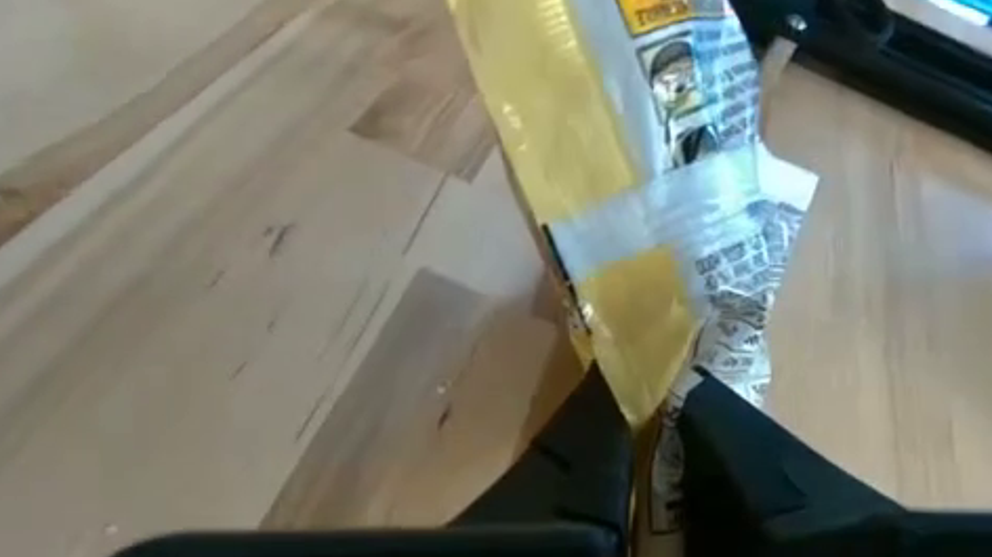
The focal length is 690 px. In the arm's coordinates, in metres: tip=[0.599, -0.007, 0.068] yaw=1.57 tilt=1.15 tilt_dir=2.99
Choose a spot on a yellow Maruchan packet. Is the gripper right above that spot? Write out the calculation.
Yellow Maruchan packet: at (602, 122)
Where the gripper would land: (648, 386)
Offset right in the picture ≈ -0.018 m
Offset up in the picture ≈ 0.023 m
Picture right, in the arm's axes = (cos(yaw), sin(yaw)) = (cos(1.57), sin(1.57)) = (0.001, 1.000)
Picture up, in the arm's axes = (-sin(yaw), cos(yaw)) = (-1.000, 0.001)
Move = offset right × picture right + offset up × picture up = -0.018 × (0.001, 1.000) + 0.023 × (-1.000, 0.001) = (-0.023, -0.018) m
New position = tip + move = (0.599, -0.007) + (-0.023, -0.018) = (0.576, -0.025) m
Distance to move = √((-0.023)² + (-0.018)²) = 0.029 m
Lined up (within 0.02 m)? 0.029 ≥ 0.02, so no
